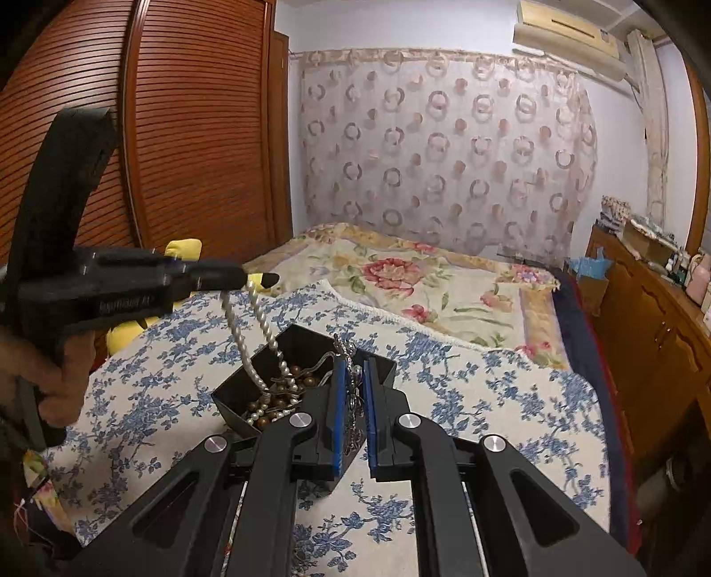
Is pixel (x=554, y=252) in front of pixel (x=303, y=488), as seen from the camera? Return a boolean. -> false
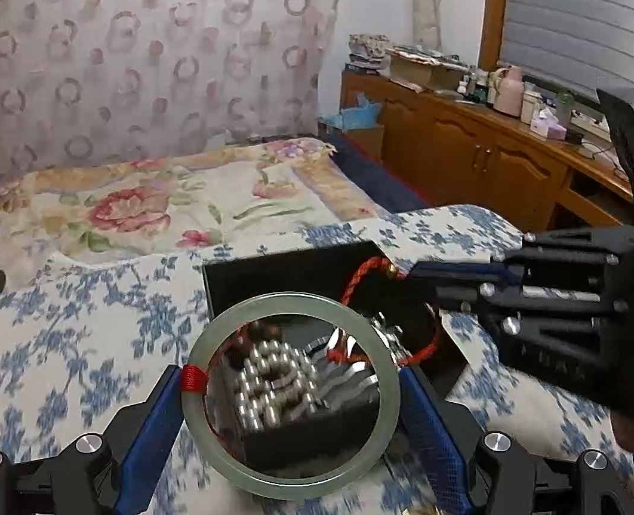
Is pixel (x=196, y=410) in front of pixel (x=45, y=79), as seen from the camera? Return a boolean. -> true
